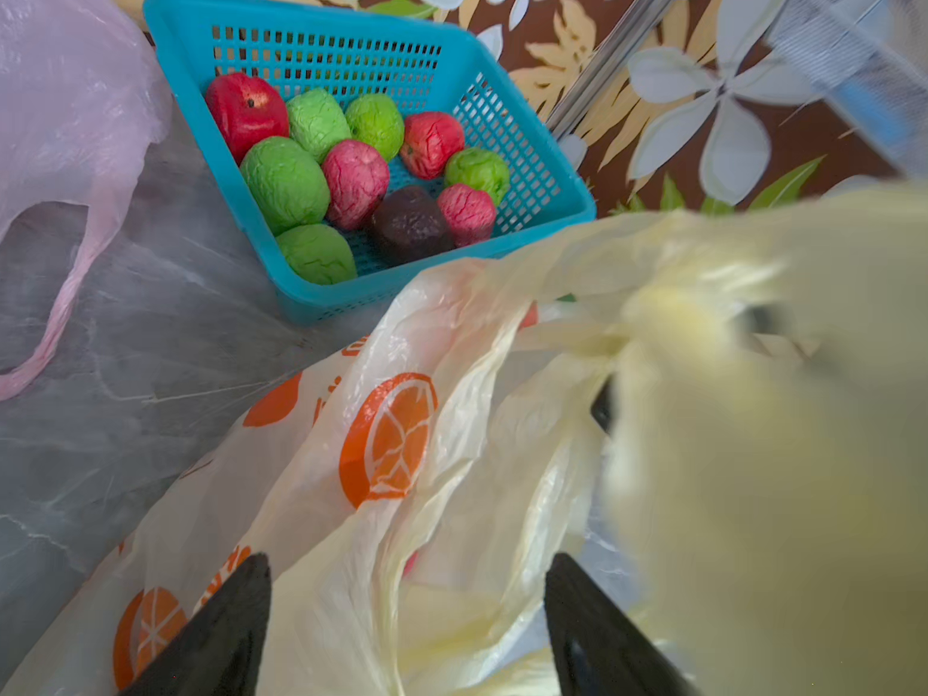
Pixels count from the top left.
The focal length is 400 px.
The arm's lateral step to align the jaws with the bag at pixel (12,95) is 22.8 centimeters to the left.
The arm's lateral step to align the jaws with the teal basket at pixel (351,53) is 5.4 centimeters to the left.
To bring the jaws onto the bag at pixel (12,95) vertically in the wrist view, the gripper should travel 10.7 centimeters up.
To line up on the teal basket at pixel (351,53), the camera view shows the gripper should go up.
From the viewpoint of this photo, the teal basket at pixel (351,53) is 39.5 centimeters away.
